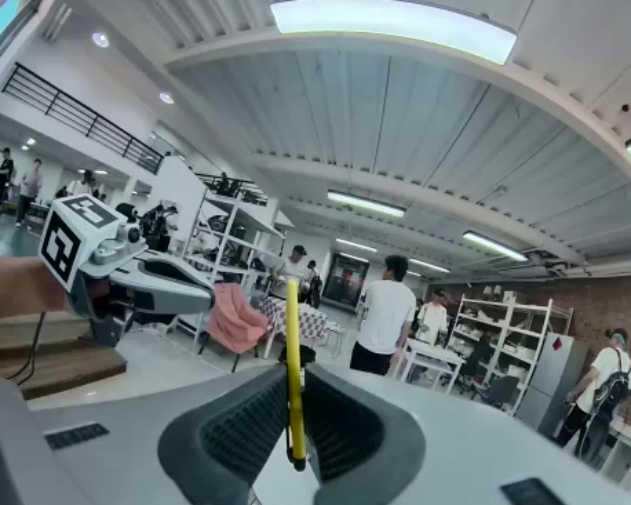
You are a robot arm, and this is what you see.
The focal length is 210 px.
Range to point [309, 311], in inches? Around 133 in.
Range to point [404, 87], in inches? Around 67 in.
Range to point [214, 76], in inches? Around 77 in.
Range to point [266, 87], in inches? Around 84 in.
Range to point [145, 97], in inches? Around 228 in.
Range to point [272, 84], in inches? Around 82 in.
